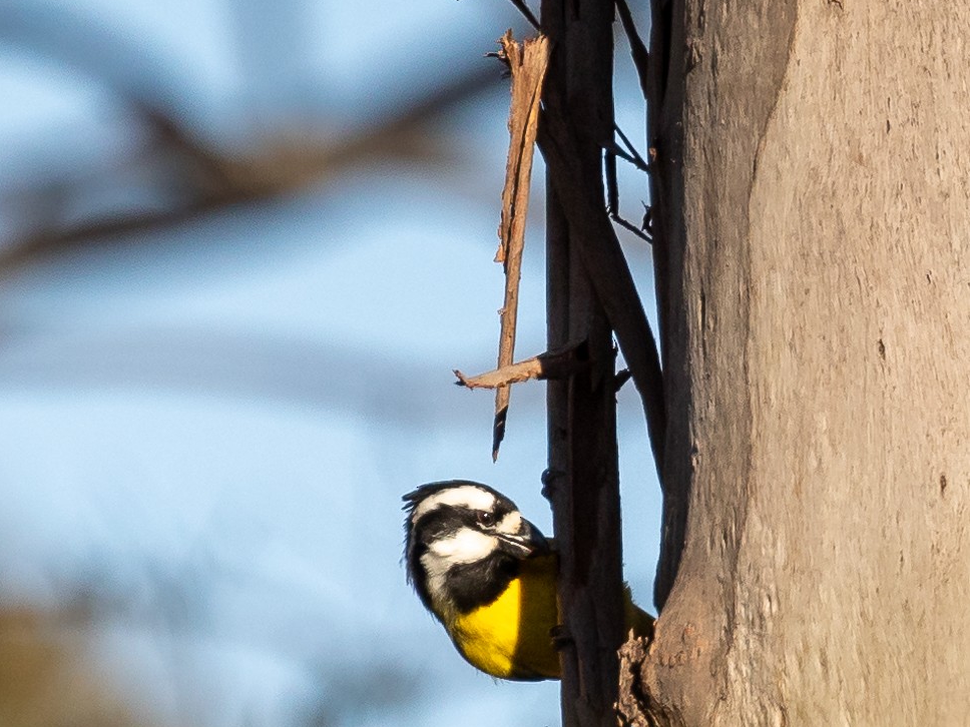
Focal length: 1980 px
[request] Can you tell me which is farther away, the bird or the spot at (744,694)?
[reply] The bird
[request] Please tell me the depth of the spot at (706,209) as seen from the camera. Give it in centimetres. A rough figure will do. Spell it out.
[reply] Twenty-nine centimetres
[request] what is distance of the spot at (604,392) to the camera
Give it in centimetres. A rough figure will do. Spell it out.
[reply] Thirty-three centimetres
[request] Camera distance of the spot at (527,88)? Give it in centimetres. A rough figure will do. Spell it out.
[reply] Thirty-one centimetres
